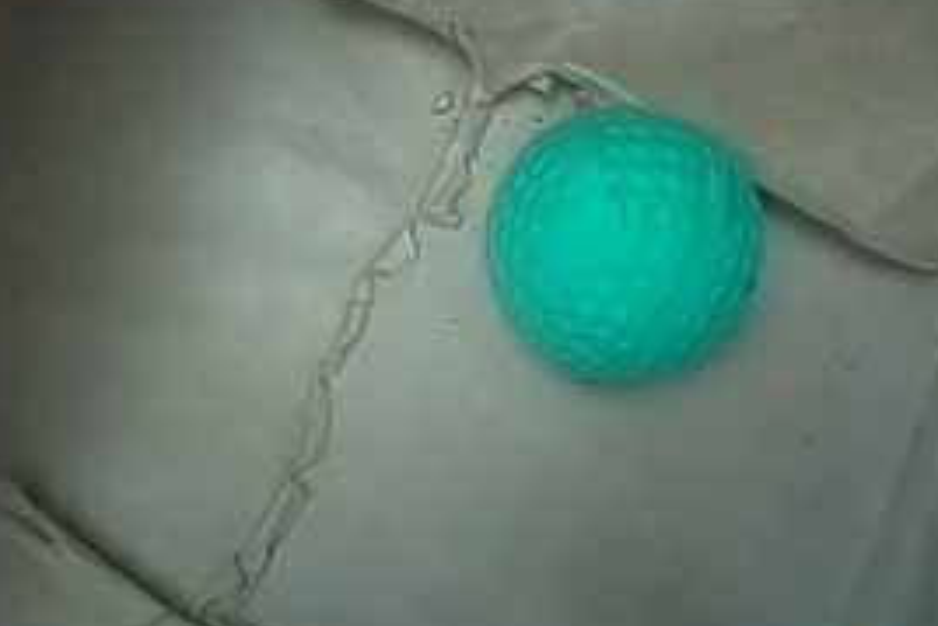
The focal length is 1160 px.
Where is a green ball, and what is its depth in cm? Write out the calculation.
Pixel: (624, 222)
Edge pixels: (488, 244), (761, 244)
Size in pixels = 761 - 488 = 273 px
Physical size ~ 3.9 cm
Depth = focal length * physical size / size in pixels = 1160 * 3.9 / 273 = 16.6 cm
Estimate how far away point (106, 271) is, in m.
0.20
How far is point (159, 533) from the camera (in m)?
0.19
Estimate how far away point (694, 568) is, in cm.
18.9
